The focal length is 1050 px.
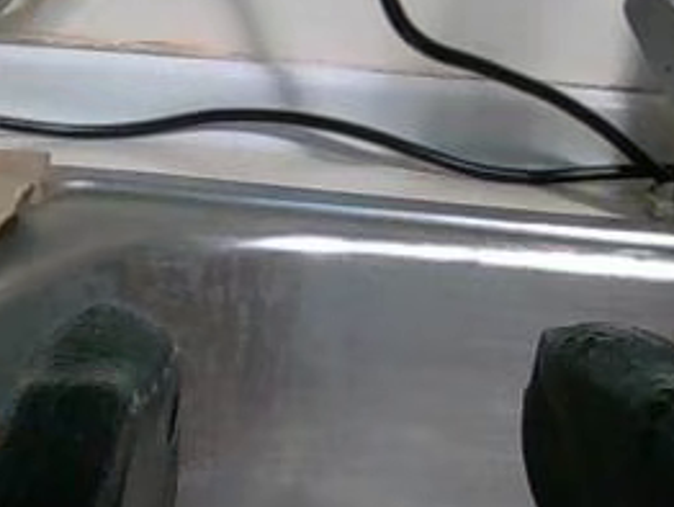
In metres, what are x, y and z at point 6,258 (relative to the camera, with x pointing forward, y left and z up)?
(0.306, 0.100, -0.002)

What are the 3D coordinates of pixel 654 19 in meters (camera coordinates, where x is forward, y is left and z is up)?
(0.342, -0.102, 0.075)

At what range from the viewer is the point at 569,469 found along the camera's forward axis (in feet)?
0.302

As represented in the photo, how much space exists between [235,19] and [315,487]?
7.99 inches

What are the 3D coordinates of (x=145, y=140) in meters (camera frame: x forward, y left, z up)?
(0.445, 0.083, 0.049)

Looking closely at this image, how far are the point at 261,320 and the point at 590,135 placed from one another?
16.8 centimetres

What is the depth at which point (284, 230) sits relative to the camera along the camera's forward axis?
0.361 meters

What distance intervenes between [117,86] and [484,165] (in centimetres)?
16.2

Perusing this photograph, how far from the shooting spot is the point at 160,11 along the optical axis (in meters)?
0.451

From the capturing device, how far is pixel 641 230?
37.3cm

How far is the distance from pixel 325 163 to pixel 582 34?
0.395ft

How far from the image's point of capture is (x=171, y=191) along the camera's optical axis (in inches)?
14.78

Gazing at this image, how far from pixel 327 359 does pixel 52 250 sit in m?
0.105

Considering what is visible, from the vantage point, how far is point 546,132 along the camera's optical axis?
43.6 centimetres

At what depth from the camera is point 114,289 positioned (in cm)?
32.9

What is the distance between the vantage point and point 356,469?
38.2cm

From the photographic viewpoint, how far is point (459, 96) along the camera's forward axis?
0.443 meters
